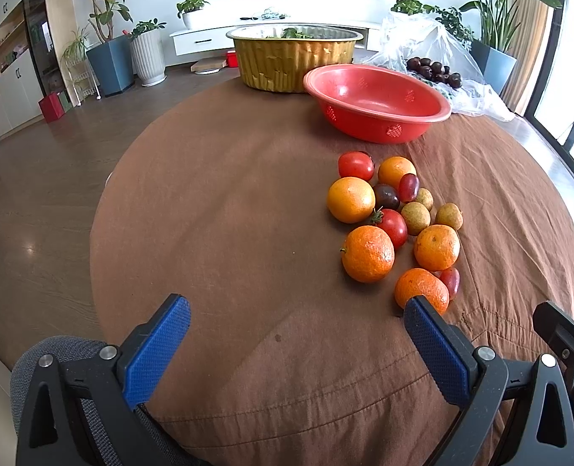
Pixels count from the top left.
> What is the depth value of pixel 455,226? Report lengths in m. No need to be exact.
~0.19 m
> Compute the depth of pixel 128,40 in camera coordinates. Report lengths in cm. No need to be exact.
~148 cm
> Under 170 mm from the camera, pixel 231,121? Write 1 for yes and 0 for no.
0
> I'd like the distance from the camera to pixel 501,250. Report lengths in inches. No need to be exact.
~8 in
